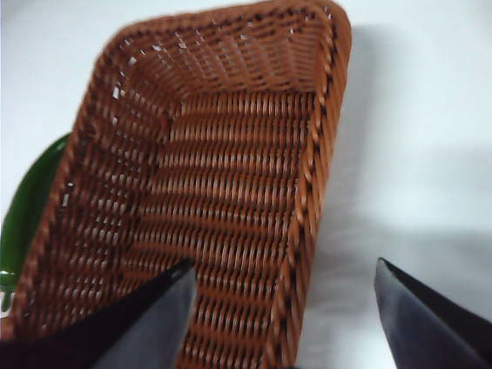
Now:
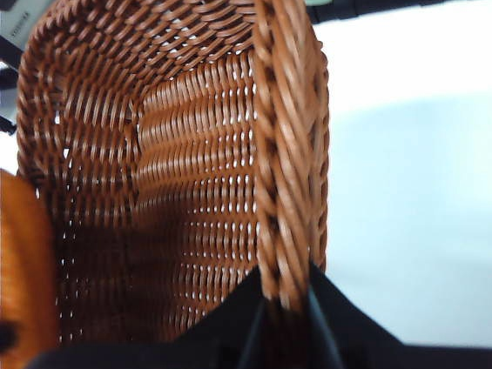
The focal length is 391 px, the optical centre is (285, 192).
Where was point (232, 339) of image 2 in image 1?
on the gripper
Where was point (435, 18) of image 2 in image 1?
out of view
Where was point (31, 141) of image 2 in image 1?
moved
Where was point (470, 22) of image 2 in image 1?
out of view
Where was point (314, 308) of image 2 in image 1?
on the gripper
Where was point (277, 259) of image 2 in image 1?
moved
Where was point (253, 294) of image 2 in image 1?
on the gripper
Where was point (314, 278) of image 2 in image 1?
on the gripper
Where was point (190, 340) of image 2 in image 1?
on the gripper
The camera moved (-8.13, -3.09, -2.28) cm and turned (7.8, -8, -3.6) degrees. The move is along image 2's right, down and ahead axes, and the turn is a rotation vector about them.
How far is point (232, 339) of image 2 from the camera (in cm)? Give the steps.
In image 1: it moves with the camera, so can't triangulate
Depth by eye ≈ 8.1 cm
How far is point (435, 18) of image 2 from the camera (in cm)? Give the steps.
In image 1: out of view, so can't triangulate
Depth by eye ≈ 40.3 cm
